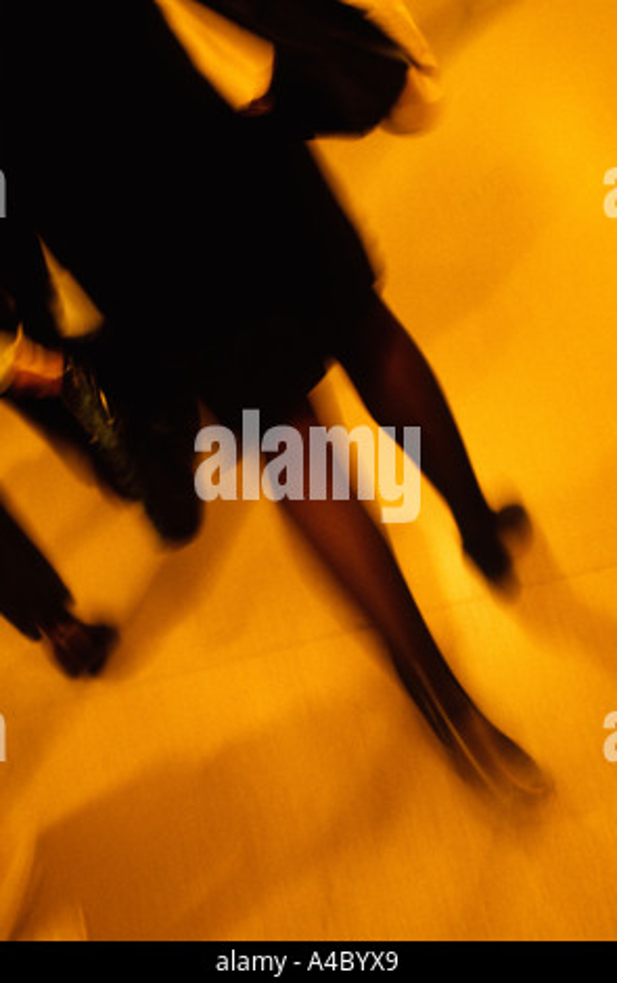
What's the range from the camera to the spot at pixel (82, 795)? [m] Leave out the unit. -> 1.44
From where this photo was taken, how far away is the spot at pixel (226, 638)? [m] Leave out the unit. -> 1.51
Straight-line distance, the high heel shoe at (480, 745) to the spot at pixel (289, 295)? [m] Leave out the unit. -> 0.56
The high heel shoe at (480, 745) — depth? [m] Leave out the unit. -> 1.29
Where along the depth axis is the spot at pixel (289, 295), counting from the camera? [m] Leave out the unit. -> 1.15
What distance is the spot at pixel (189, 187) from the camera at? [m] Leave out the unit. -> 1.05
